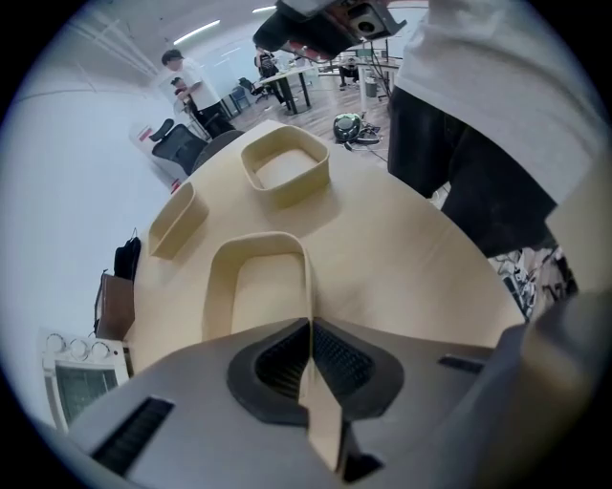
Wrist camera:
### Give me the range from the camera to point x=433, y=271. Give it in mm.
128 millimetres

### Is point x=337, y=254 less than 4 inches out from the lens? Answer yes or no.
no

